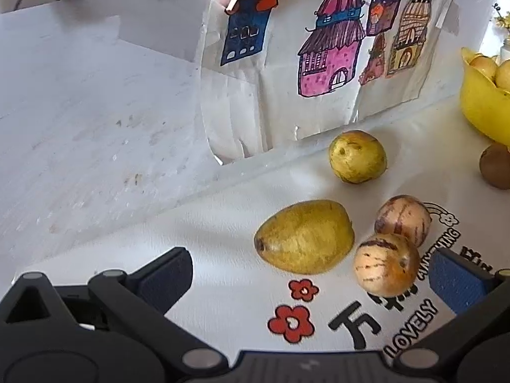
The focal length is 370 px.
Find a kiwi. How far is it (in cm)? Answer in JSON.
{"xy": [502, 165], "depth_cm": 41.3}
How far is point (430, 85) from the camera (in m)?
0.551
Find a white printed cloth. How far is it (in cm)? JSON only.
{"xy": [227, 294], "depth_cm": 24.1}
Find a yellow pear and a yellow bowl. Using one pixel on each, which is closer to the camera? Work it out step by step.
Yellow pear: pixel (304, 237), depth ~ 24.3 cm
Yellow bowl: pixel (492, 114), depth ~ 49.8 cm
Comparison: 24.3 < 49.8
Closer to the camera: yellow pear
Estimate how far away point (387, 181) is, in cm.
39.5
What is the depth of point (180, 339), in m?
0.066
